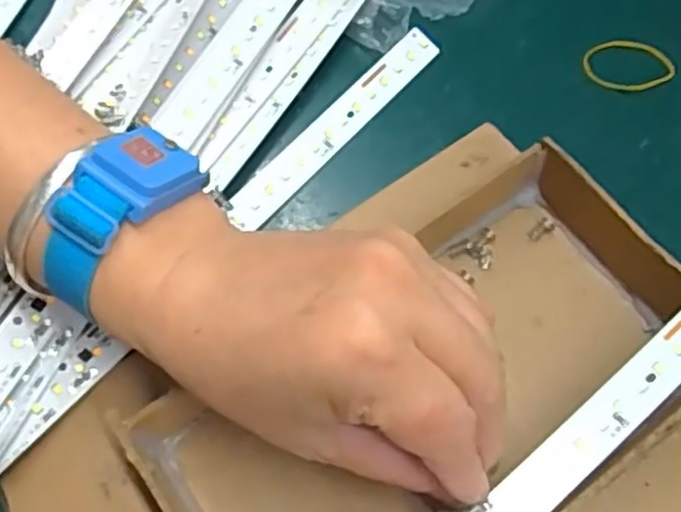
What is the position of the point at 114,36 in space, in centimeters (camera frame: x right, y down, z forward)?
(-10.9, -10.6, 34.8)

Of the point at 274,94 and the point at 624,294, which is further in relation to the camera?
the point at 274,94

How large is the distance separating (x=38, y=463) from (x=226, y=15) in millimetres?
219

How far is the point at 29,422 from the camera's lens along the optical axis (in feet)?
0.894

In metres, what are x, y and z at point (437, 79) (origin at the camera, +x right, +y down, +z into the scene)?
(0.048, -0.087, 0.355)

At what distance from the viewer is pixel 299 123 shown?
0.339 meters

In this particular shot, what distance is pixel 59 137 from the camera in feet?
0.773

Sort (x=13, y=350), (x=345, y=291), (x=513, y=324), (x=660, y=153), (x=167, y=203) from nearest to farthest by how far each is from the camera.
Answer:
(x=345, y=291) < (x=167, y=203) < (x=13, y=350) < (x=513, y=324) < (x=660, y=153)

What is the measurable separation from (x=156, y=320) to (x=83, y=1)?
20.8 cm

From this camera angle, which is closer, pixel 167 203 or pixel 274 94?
pixel 167 203

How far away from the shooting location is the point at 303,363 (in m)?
0.190

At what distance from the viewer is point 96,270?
224 mm

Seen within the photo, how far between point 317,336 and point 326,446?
5.0 cm

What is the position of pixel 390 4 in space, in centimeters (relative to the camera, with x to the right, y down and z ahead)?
(2.5, -12.9, 36.6)

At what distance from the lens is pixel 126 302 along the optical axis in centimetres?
22.2

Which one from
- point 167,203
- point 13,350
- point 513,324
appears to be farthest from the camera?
point 513,324

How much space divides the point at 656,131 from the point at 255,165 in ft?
0.634

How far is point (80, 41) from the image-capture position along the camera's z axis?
33.9 centimetres

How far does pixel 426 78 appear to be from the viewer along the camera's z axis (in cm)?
35.5

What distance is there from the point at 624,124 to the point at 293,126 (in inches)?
6.27

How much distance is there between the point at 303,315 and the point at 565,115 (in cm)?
21.0

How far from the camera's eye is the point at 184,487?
27.0 centimetres
